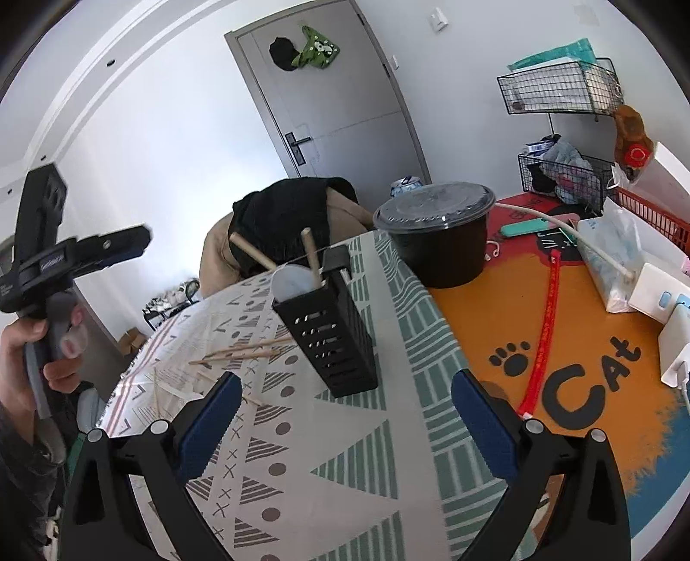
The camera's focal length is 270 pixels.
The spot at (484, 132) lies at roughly 75.1 cm from the camera.
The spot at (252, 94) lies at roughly 124.7 cm from the camera.
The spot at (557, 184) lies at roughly 38.3 cm from the camera.
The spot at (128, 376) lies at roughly 44.5 cm from the camera.
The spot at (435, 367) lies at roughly 23.0 cm from the camera.
